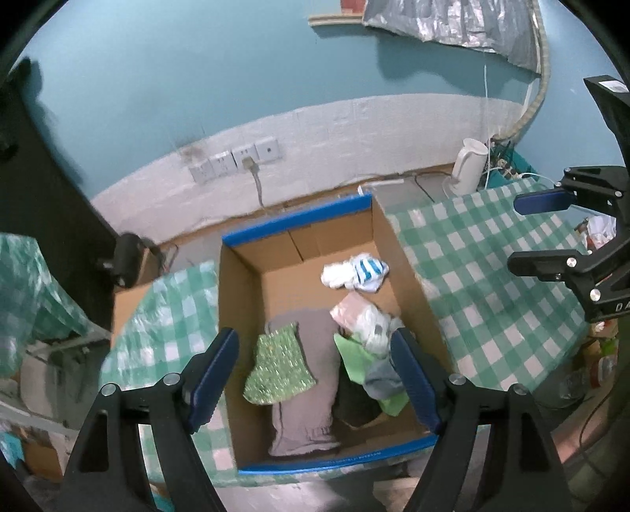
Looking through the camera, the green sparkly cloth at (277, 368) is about 10.5in away.
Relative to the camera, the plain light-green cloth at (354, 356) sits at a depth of 11.2in.
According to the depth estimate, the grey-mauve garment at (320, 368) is 10.4in from the camera.
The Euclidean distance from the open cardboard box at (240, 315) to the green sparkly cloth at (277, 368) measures 3.6in.
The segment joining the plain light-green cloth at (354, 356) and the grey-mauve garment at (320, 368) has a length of 1.9in.
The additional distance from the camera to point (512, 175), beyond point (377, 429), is 22.2in.
